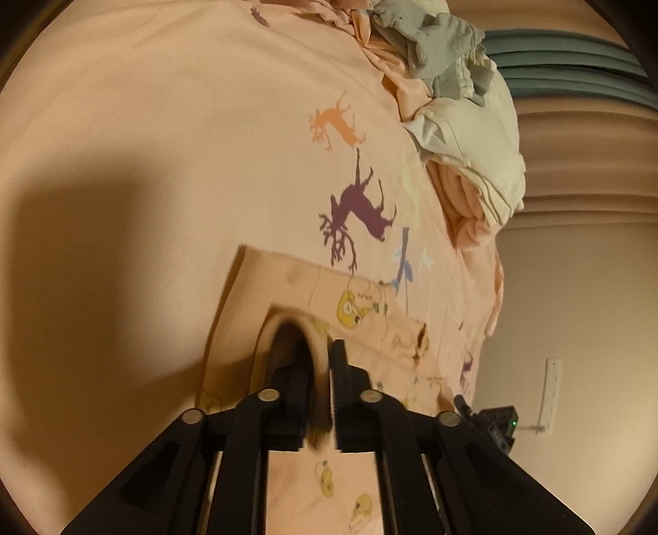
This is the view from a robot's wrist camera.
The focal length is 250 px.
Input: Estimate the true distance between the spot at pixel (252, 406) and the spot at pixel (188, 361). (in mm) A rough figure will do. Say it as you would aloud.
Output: Forty-one millimetres.
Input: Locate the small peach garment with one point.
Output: (283, 284)
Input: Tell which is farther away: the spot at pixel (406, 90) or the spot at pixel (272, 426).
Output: The spot at pixel (406, 90).
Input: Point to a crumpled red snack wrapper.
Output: Not in frame.
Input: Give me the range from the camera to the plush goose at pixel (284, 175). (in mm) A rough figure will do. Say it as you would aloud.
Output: Not in view.
